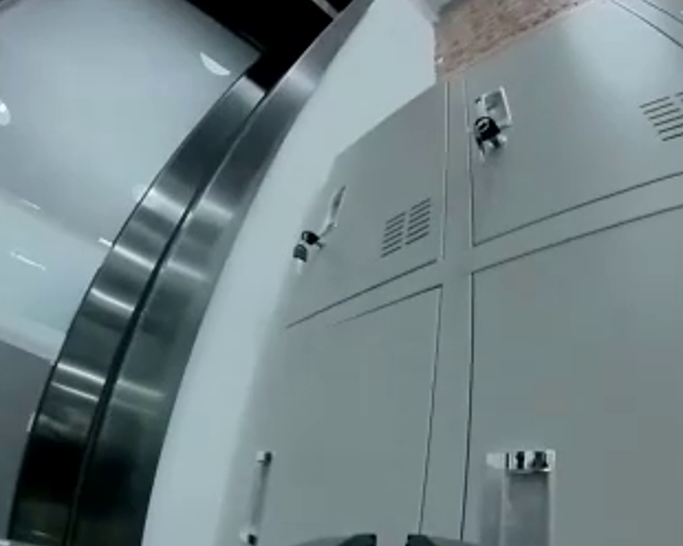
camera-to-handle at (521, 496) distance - 5.3 inches
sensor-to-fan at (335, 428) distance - fan not visible
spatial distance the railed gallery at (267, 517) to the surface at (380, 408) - can't see any railed gallery
